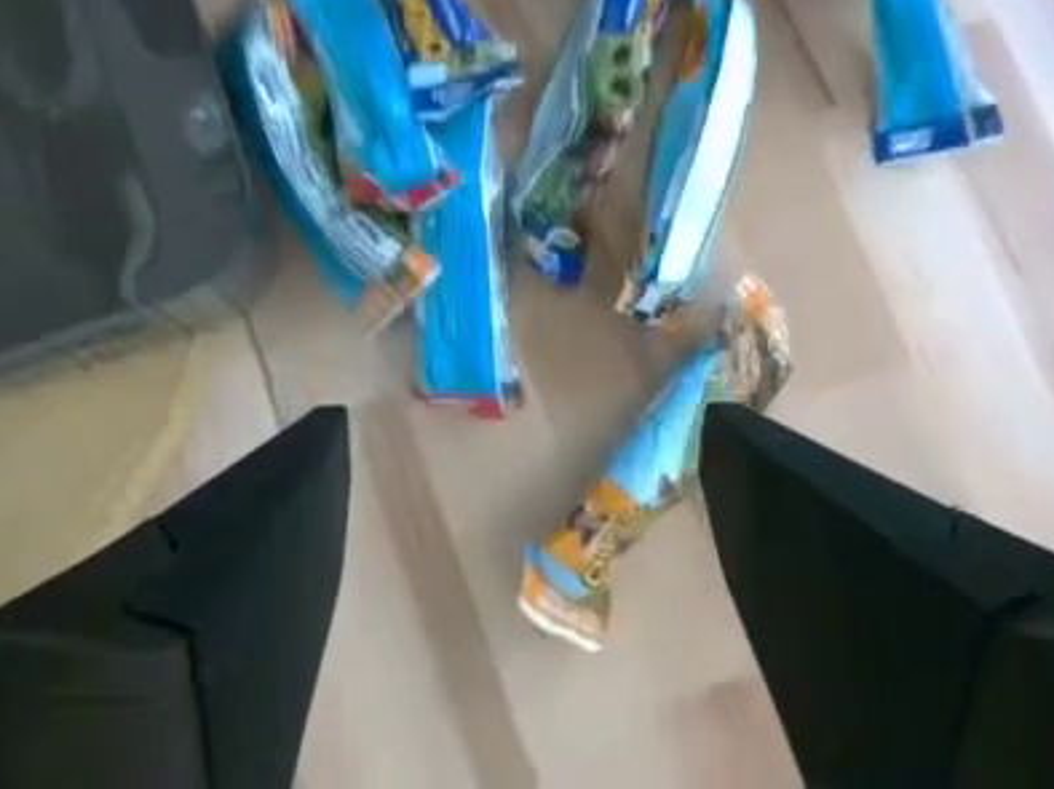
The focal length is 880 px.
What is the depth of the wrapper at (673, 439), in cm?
29.4
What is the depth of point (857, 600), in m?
0.074
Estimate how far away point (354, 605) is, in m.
0.290
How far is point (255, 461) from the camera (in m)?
0.086
